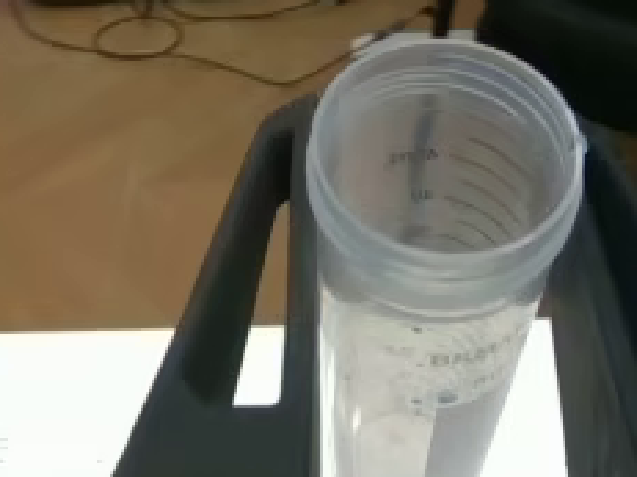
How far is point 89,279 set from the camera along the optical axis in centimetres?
140.5

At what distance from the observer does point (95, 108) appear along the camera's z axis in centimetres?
169.9

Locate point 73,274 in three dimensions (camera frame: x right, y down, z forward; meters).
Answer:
(-0.381, 0.053, 1.412)

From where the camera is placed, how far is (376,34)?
180.3 centimetres

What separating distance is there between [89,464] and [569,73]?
2.093ft

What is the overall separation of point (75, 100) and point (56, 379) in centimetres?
140.1

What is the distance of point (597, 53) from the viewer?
811mm

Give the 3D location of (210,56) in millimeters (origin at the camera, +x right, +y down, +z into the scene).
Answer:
(-215, -370, 1786)

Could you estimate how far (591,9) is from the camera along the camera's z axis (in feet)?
2.683

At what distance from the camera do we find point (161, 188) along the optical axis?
1532mm

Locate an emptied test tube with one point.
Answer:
(431, 296)

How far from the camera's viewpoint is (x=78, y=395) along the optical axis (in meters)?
0.394

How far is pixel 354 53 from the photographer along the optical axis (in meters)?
1.762
